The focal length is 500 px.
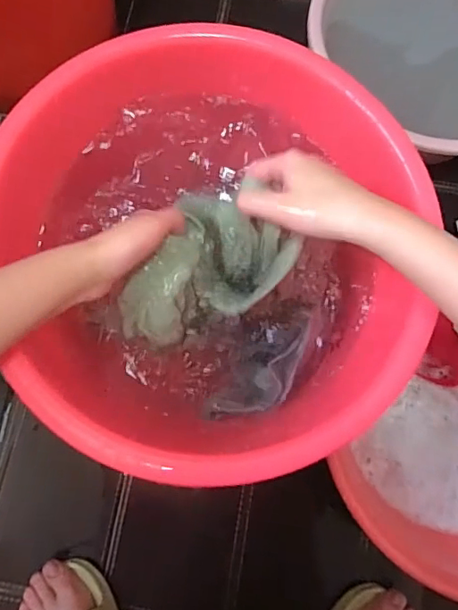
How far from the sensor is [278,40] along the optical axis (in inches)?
16.41

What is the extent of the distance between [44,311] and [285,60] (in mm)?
297

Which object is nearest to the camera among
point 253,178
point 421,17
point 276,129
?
point 253,178

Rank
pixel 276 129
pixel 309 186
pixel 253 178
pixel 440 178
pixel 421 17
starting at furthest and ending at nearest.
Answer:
pixel 440 178
pixel 421 17
pixel 276 129
pixel 253 178
pixel 309 186

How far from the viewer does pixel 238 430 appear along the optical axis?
46.4cm

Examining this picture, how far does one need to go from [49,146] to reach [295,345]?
0.29 metres

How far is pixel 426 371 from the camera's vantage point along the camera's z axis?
2.146 feet

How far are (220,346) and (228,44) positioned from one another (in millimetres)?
275

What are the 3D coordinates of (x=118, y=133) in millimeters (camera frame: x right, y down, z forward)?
(-110, -170, 472)

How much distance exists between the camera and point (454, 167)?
29.36 inches

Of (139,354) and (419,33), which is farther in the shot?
(419,33)

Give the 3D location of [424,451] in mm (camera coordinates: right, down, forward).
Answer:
(237, 174, 638)

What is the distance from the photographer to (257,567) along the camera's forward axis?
0.76 metres

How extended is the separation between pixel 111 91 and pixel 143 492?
23.10 inches

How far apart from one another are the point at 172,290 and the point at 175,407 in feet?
0.39

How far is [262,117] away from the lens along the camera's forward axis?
0.47 meters

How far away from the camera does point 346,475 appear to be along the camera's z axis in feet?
1.81

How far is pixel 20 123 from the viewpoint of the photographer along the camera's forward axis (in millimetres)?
389

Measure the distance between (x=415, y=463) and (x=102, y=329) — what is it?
1.370 feet

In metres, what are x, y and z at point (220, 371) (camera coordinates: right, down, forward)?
(-0.009, 0.061, 0.489)

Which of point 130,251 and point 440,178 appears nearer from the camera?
point 130,251

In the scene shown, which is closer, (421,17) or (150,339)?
(150,339)

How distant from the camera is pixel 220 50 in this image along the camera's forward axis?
1.413 ft
